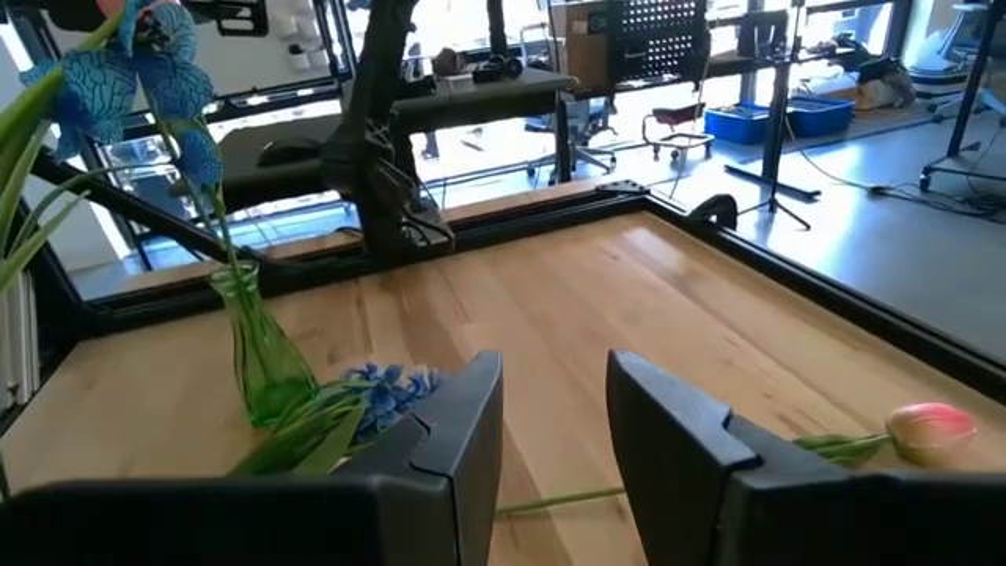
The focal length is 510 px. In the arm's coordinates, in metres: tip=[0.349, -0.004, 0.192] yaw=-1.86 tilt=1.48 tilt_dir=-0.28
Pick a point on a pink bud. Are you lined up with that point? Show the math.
Pink bud: pixel (931, 426)
Going straight down, the gripper lands: below the picture
Offset right in the picture ~ 0.225 m
Offset up in the picture ~ 0.149 m
Picture right, in the arm's axes = (cos(yaw), sin(yaw)) = (cos(-1.86), sin(-1.86)) = (-0.285, -0.958)
Picture up, in the arm's axes = (-sin(yaw), cos(yaw)) = (0.958, -0.285)
Move = offset right * picture right + offset up * picture up = 0.225 * (-0.285, -0.958) + 0.149 * (0.958, -0.285) = (0.079, -0.258) m
Target = tip + move = (0.349, -0.004) + (0.079, -0.258) = (0.428, -0.262) m
Distance to move = sqrt(0.079**2 + (-0.258)**2) = 0.270 m
Lined up (within 0.02 m)? 0.270 >= 0.02, so no
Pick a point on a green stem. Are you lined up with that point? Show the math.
Green stem: pixel (599, 494)
Going straight down, the gripper lands: below the picture
Offset right in the picture ~ 0.021 m
Offset up in the picture ~ 0.140 m
Picture right, in the arm's axes = (cos(yaw), sin(yaw)) = (cos(-1.86), sin(-1.86)) = (-0.285, -0.958)
Picture up, in the arm's axes = (-sin(yaw), cos(yaw)) = (0.958, -0.285)
Move = offset right * picture right + offset up * picture up = 0.021 * (-0.285, -0.958) + 0.140 * (0.958, -0.285) = (0.128, -0.060) m
Target = tip + move = (0.349, -0.004) + (0.128, -0.060) = (0.477, -0.064) m
Distance to move = sqrt(0.128**2 + (-0.060)**2) = 0.141 m
Lined up (within 0.02 m)? 0.141 >= 0.02, so no
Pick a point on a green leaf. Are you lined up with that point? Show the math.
Green leaf: pixel (330, 445)
Going straight down, the gripper lands: below the picture
Offset right in the picture ~ -0.139 m
Offset up in the picture ~ 0.143 m
Picture right, in the arm's axes = (cos(yaw), sin(yaw)) = (cos(-1.86), sin(-1.86)) = (-0.285, -0.958)
Picture up, in the arm's axes = (-sin(yaw), cos(yaw)) = (0.958, -0.285)
Move = offset right * picture right + offset up * picture up = -0.139 * (-0.285, -0.958) + 0.143 * (0.958, -0.285) = (0.177, 0.092) m
Target = tip + move = (0.349, -0.004) + (0.177, 0.092) = (0.526, 0.088) m
Distance to move = sqrt(0.177**2 + 0.092**2) = 0.199 m
Lined up (within 0.02 m)? 0.199 >= 0.02, so no
